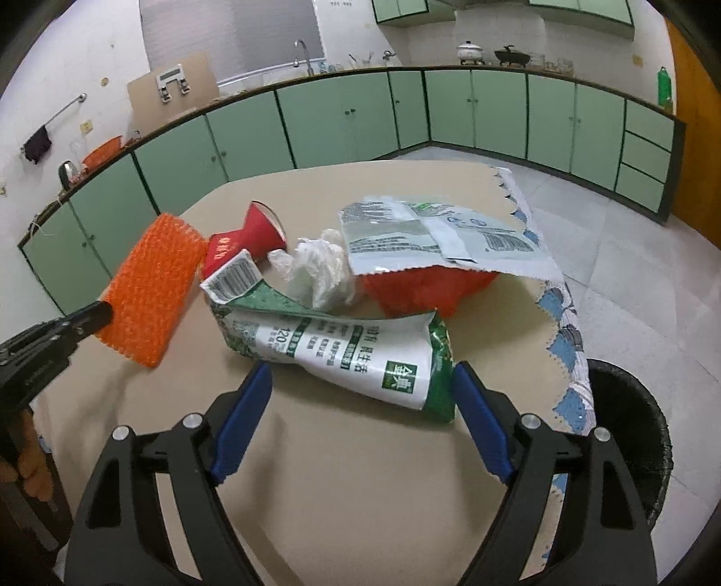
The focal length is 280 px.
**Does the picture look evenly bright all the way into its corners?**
No, the corners are darkened compared with the middle of the picture.

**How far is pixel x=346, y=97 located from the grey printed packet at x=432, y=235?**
Estimated: 186.2 cm.

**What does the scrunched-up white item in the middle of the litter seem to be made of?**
It seems to be made of thin plastic film.

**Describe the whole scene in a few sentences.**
Crumpled packaging and other litter lie on a table in a kitchen, with a two-fingered gripper in the foreground. Another black tool, with a hand near it, holds an orange item at the left. Curving behind the table is a row of pale green cabinets, and a black bin stands on the tiled floor to the right.

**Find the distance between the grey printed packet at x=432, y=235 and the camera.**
Maybe 13.6 cm.

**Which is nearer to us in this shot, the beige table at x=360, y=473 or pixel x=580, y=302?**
The beige table at x=360, y=473 is nearer the lens.

